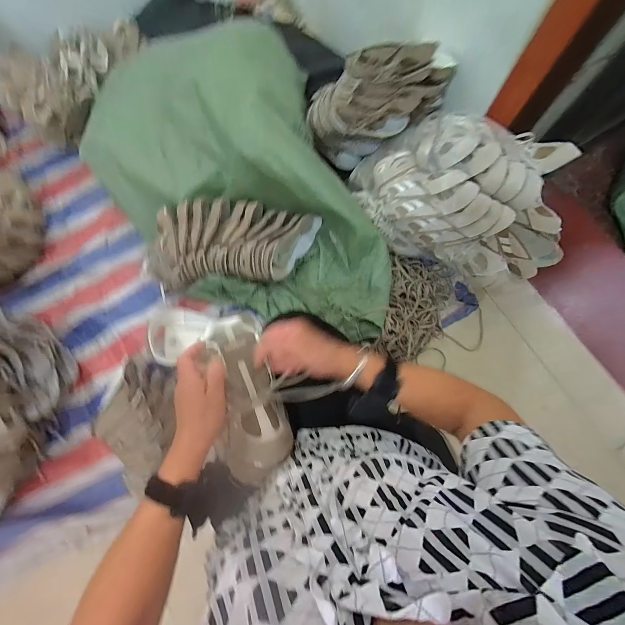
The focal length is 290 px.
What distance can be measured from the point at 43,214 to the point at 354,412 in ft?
4.03

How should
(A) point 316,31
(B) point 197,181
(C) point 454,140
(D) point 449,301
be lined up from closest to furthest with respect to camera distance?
(C) point 454,140
(B) point 197,181
(D) point 449,301
(A) point 316,31

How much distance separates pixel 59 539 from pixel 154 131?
44.33 inches

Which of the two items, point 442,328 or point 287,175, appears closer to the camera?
point 287,175

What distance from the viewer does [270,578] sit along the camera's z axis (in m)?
0.23

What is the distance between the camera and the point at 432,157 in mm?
724

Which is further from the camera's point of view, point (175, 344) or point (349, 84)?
point (175, 344)

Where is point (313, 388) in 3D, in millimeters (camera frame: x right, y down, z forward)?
(1, 121, 465)

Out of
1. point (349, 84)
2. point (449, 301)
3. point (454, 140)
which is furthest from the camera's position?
point (449, 301)

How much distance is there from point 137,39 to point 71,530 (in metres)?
1.57

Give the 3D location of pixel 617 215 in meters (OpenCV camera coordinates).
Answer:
(1.137, -0.361, 1.089)

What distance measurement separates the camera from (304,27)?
4.183 ft

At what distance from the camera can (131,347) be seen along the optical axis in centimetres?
90.1

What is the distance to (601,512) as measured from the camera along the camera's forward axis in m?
0.19

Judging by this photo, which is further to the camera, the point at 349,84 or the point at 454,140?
the point at 349,84

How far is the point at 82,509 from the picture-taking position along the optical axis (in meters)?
0.79

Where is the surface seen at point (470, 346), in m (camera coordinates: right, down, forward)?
(0.483, 0.103, 0.891)

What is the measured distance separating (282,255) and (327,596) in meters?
0.82

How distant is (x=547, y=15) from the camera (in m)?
0.59

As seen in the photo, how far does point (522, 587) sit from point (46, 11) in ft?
6.52

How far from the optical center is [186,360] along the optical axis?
1.325 feet

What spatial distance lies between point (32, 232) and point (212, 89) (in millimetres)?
749

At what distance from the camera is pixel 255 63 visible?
76.1cm
